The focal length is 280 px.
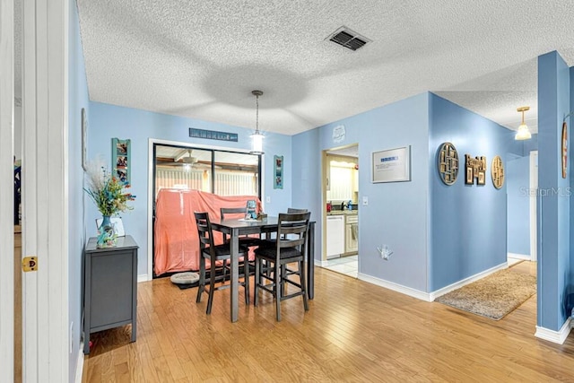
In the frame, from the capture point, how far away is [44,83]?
1189 mm

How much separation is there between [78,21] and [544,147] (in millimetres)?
3824

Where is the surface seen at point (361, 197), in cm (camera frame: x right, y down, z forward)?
(110, 9, 414)

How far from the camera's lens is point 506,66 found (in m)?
2.72

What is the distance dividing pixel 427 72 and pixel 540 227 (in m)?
1.76

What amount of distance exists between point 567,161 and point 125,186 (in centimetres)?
408

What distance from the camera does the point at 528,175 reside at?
5.24m

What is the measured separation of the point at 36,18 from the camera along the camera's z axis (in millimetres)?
1172

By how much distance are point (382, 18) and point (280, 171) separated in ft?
12.0

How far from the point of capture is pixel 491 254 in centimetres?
436

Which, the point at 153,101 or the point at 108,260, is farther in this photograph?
the point at 153,101

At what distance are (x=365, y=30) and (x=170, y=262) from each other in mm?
3799

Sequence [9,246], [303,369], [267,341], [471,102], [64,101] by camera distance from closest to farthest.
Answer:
[9,246], [64,101], [303,369], [267,341], [471,102]

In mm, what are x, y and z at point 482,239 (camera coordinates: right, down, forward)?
(2906, 705, 4176)

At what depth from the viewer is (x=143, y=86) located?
3197mm

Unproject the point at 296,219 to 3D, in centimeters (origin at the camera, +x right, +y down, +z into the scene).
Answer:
(10, 28, 284)

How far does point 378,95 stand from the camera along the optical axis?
348 centimetres

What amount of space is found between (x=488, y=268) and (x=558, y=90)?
9.41 feet

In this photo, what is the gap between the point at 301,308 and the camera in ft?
10.0

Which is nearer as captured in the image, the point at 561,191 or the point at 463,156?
the point at 561,191

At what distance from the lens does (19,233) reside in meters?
1.34

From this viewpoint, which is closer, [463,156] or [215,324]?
[215,324]

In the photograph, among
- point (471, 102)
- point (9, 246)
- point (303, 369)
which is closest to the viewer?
point (9, 246)
